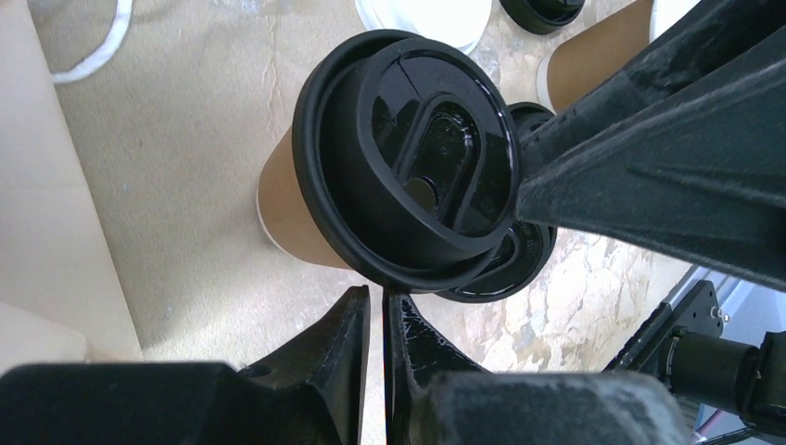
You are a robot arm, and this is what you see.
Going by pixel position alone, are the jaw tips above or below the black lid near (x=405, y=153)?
below
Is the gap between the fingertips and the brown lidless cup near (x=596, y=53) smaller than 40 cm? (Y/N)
Y
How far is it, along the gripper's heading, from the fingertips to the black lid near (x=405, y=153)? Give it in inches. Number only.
0.5
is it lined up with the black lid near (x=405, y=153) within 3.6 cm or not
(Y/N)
N
